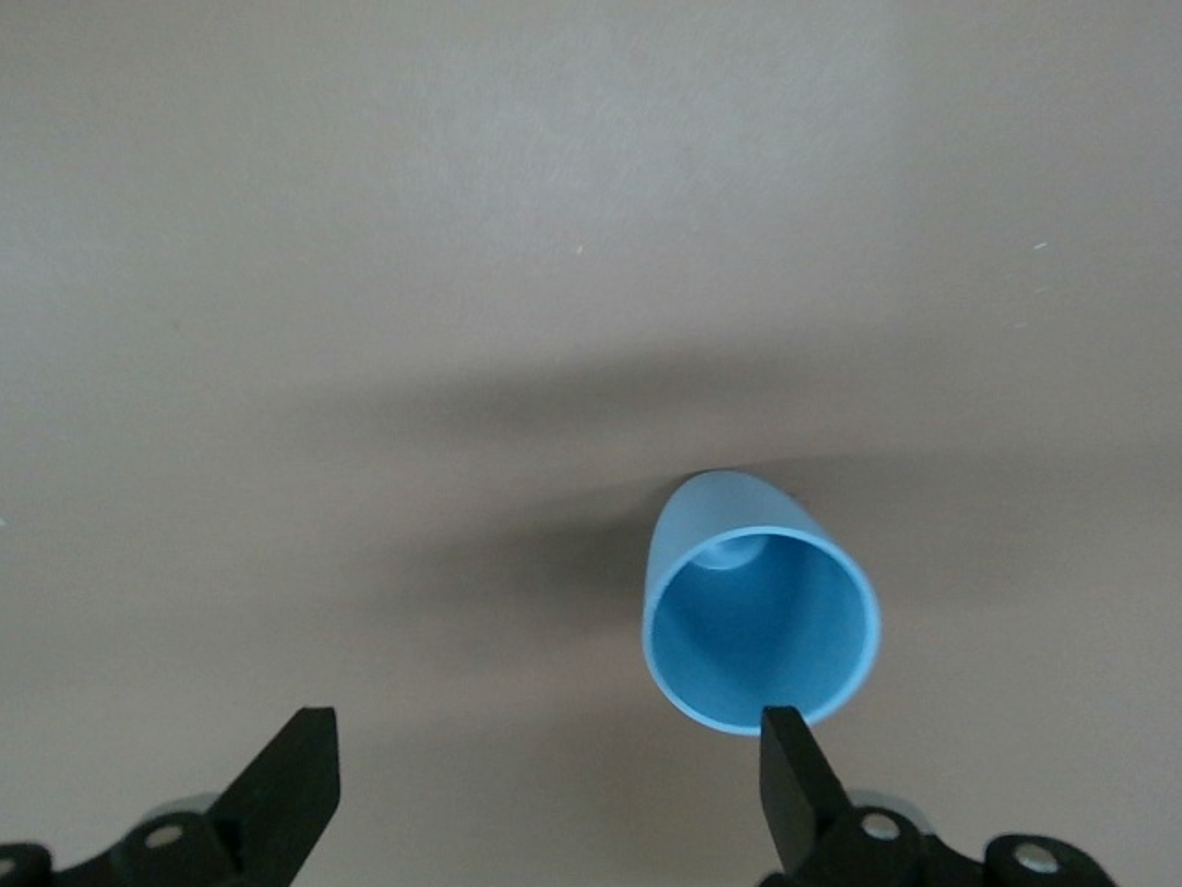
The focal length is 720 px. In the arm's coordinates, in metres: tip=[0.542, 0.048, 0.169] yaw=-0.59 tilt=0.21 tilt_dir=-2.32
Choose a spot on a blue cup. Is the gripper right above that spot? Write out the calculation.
Blue cup: pixel (761, 614)
Going straight down, the gripper lands at: (586, 475)
Error right in the image ≈ 0.077 m
Error up in the image ≈ -0.054 m
Image right, in the arm's axes = (cos(yaw), sin(yaw)) = (cos(-0.59), sin(-0.59)) = (0.831, -0.556)
Image up, in the arm's axes = (-sin(yaw), cos(yaw)) = (0.556, 0.831)
Move = error right * image right + error up * image up = 0.077 * (0.831, -0.556) + (-0.054) * (0.556, 0.831) = (0.034, -0.088) m
Goal = tip + move = (0.542, 0.048) + (0.034, -0.088) = (0.576, -0.040) m
Distance to move = sqrt(0.034^2 + (-0.088)^2) = 0.094 m
Lined up (within 0.02 m)? 0.094 >= 0.02, so no
